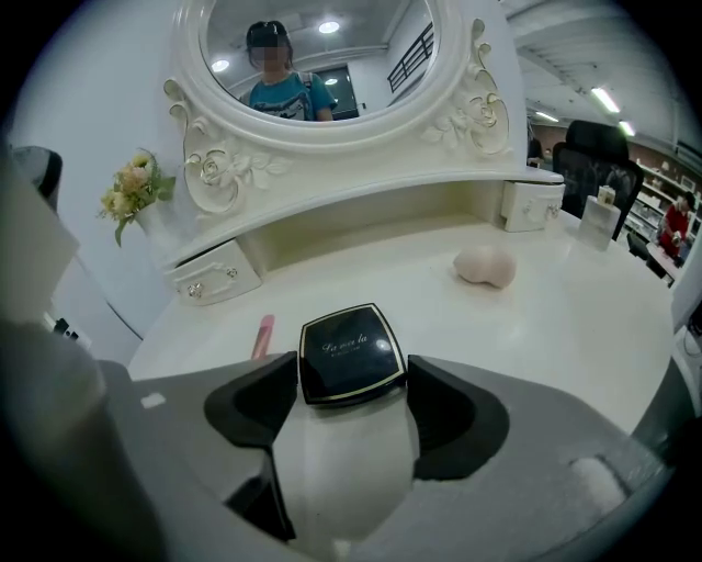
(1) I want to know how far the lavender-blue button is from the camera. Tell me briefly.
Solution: I don't see a lavender-blue button.
